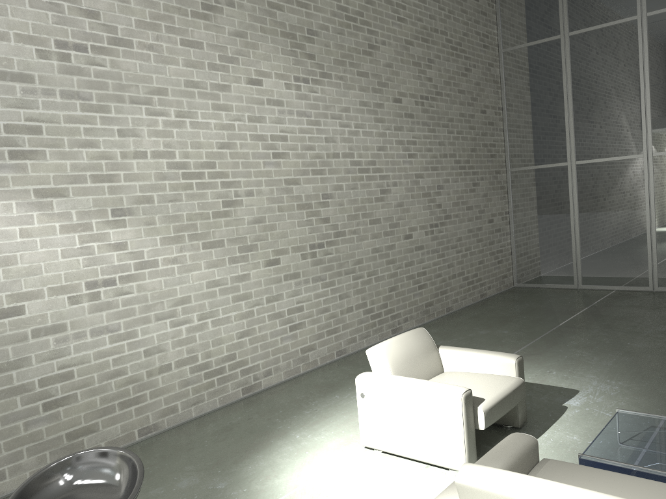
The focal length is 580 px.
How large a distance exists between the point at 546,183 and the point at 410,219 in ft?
10.3

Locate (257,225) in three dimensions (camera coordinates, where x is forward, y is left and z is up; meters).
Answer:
(5.54, 0.72, 0.23)

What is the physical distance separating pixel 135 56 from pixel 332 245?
280 centimetres

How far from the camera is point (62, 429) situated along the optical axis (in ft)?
13.5

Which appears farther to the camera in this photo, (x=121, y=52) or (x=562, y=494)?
(x=121, y=52)

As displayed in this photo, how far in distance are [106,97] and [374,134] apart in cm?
341

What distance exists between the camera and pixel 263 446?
426 centimetres

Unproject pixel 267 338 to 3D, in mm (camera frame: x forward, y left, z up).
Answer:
(5617, 637, -865)

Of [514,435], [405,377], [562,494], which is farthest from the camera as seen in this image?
[405,377]

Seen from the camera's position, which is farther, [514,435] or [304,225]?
[304,225]

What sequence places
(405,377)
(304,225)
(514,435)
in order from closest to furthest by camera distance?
(514,435), (405,377), (304,225)

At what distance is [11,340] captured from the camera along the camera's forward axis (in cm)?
386

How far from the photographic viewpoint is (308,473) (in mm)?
3769

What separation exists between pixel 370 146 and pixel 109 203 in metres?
3.42

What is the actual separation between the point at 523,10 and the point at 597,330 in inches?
216

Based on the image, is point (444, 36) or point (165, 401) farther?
point (444, 36)

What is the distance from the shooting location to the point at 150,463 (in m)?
4.14

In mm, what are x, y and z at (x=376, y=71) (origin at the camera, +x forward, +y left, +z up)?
(7022, -527, 2166)

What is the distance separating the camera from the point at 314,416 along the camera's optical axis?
4.75 m

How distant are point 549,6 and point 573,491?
8.86 meters

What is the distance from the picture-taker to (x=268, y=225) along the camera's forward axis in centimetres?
565

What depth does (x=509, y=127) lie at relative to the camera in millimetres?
9680

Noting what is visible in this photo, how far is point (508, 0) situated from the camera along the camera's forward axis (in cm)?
943
